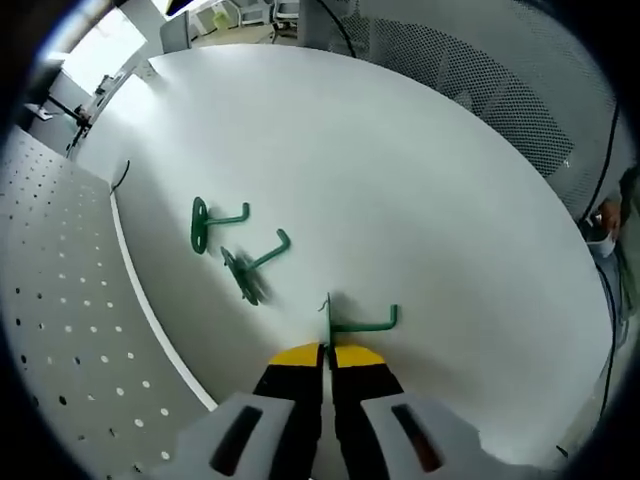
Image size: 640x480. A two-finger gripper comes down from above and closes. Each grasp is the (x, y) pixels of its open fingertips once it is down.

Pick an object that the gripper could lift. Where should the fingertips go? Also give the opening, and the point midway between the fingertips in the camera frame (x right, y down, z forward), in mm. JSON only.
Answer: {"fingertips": [[206, 267], [213, 189]], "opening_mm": 64, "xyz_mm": [-89, -14, 147]}

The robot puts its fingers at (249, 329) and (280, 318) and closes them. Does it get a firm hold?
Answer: No

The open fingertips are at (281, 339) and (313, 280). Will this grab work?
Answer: No

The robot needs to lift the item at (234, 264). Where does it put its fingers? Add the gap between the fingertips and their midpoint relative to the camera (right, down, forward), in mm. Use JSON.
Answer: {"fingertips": [[228, 296], [258, 249]], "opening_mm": 40, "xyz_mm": [-54, 20, 135]}

